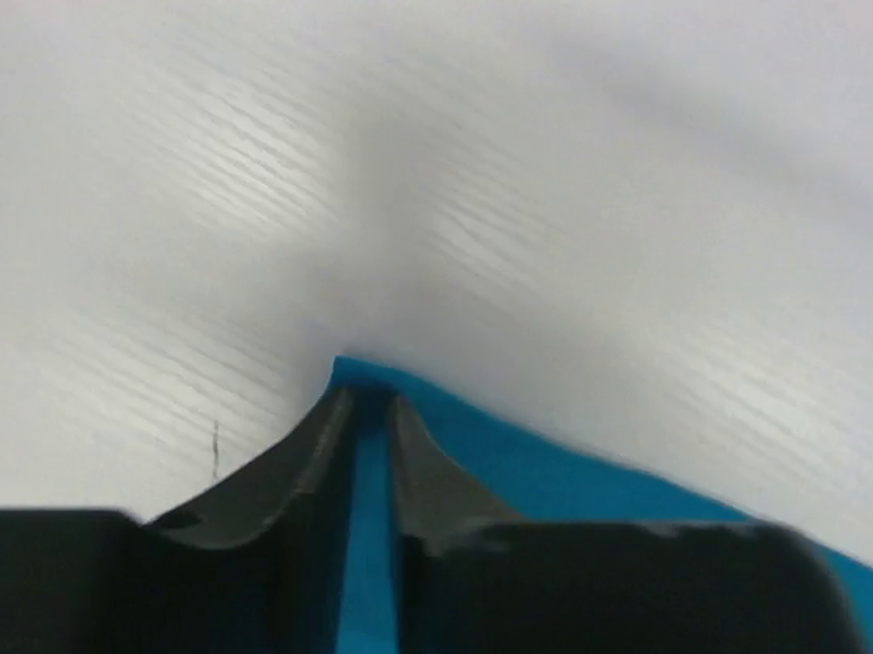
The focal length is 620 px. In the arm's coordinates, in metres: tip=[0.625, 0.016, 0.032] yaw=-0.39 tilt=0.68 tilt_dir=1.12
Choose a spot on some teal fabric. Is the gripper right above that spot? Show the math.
Teal fabric: at (548, 480)
Where the gripper would land: (369, 397)
Error right in the picture ≈ 0.047 m
Error up in the picture ≈ -0.023 m
Picture right, in the arm's axes = (cos(yaw), sin(yaw)) = (cos(-0.39), sin(-0.39)) = (0.925, -0.380)
Picture up, in the arm's axes = (-sin(yaw), cos(yaw)) = (0.380, 0.925)
Move = error right × picture right + error up × picture up = 0.047 × (0.925, -0.380) + (-0.023) × (0.380, 0.925) = (0.035, -0.039) m
Goal = tip + move = (0.625, 0.016) + (0.035, -0.039) = (0.660, -0.023) m
Distance to move = √(0.035² + (-0.039)²) = 0.052 m
Lined up (within 0.02 m)? 0.052 ≥ 0.02, so no
